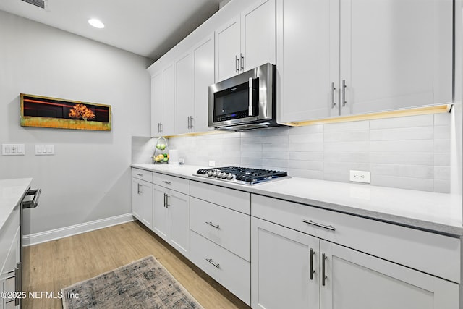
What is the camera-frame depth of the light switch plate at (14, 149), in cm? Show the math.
Opposite edges: (1, 149), (25, 149)
Real size across the line of sight ≈ 27.5 cm
Size in the image = 25 − 1 = 24 px
Focal length ≈ 210 px
Distance = focal length × real size ÷ size in the image = 210 × 27.5 ÷ 24 = 240.6 cm
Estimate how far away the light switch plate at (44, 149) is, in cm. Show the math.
Opposite edges: (35, 149), (54, 149)
Real size across the line of sight ≈ 25.0 cm
Size in the image = 54 − 35 = 19 px
Distance = focal length × real size ÷ size in the image = 210 × 25.0 ÷ 19 = 276.3 cm
